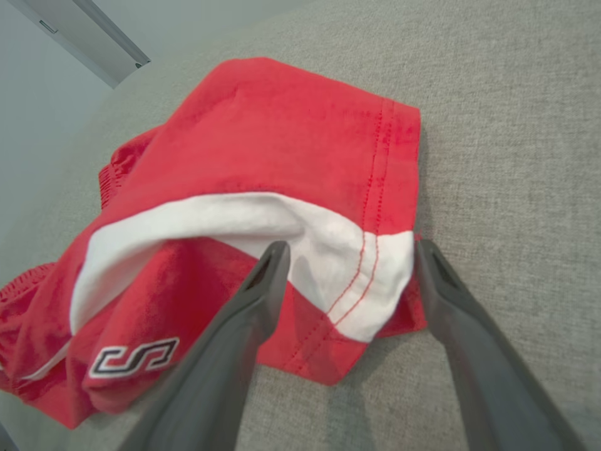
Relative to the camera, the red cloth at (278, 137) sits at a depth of 13 centimetres.
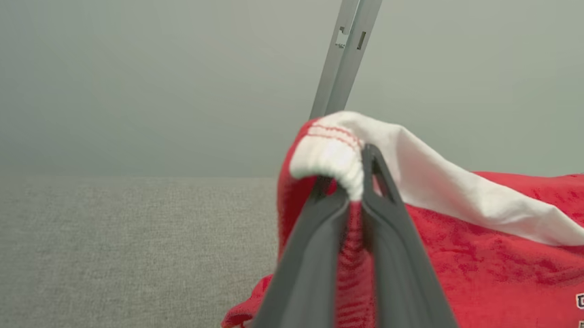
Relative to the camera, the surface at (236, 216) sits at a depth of 32 centimetres.
